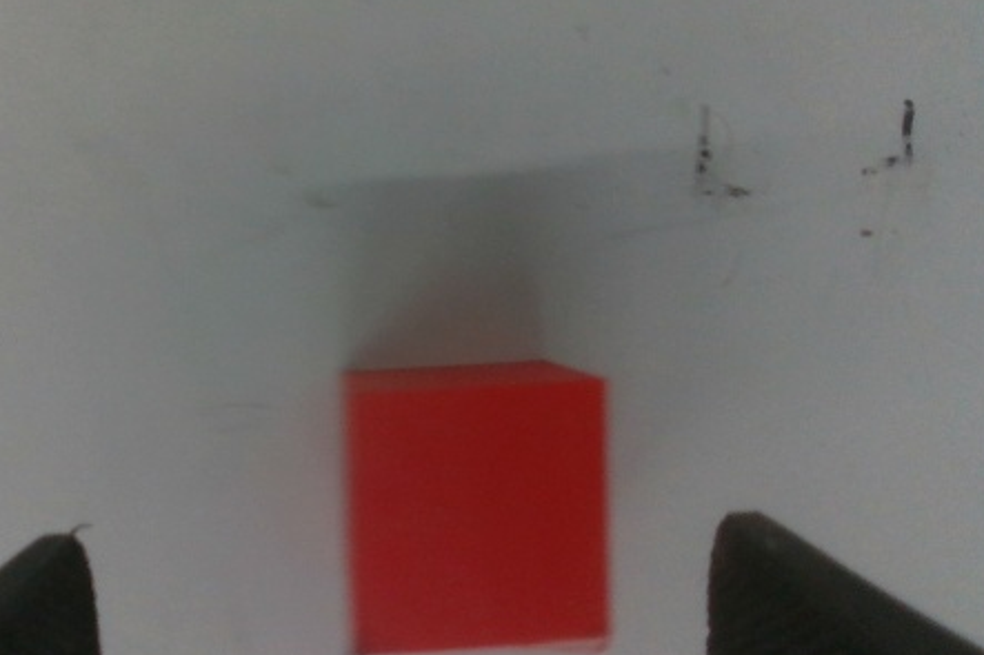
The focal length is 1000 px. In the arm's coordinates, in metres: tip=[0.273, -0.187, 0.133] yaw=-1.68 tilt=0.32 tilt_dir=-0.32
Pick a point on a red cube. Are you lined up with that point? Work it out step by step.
Red cube: pixel (478, 511)
Where the gripper would land: (381, 482)
Offset right in the image: about 0.017 m
Offset up in the image: about -0.006 m
Image right, in the arm's axes = (cos(yaw), sin(yaw)) = (cos(-1.68), sin(-1.68)) = (-0.109, -0.994)
Image up, in the arm's axes = (-sin(yaw), cos(yaw)) = (0.994, -0.109)
Move = offset right * image right + offset up * image up = 0.017 * (-0.109, -0.994) + (-0.006) * (0.994, -0.109) = (-0.008, -0.016) m
Target = tip + move = (0.273, -0.187) + (-0.008, -0.016) = (0.265, -0.203) m
Distance to move = sqrt((-0.008)^2 + (-0.016)^2) = 0.018 m
Lined up (within 0.02 m)? 0.018 < 0.02, so yes
